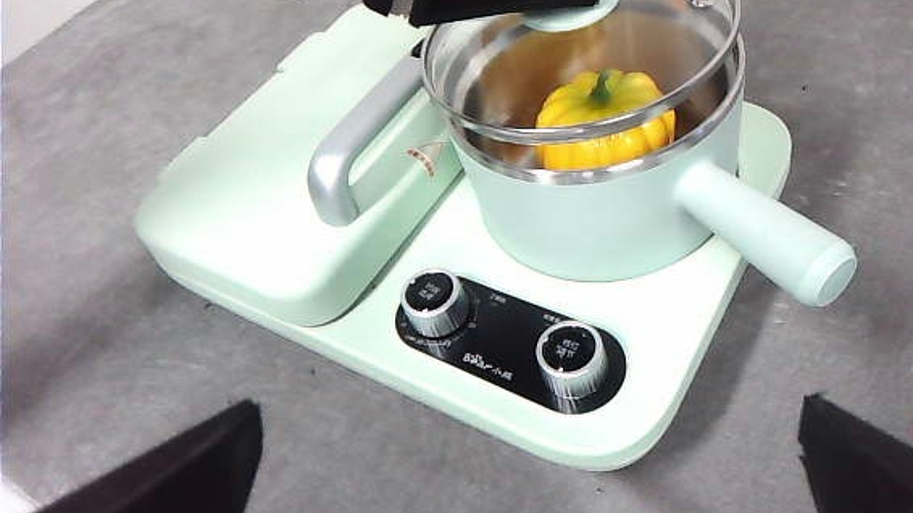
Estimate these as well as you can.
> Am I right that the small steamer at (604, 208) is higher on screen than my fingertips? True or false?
True.
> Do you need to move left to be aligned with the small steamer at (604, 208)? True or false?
False.
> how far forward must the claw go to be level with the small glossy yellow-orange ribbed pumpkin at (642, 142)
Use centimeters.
22.9 cm or so.
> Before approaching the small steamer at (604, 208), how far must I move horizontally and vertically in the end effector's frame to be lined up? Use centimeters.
Shift 3.5 cm to the right and 3.6 cm down.
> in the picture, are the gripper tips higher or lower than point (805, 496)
The gripper tips are higher in the picture.
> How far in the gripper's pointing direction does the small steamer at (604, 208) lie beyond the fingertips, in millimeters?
It's 227 mm.
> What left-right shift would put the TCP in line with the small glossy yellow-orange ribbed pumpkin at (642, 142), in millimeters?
Estimate: 52 mm to the right.
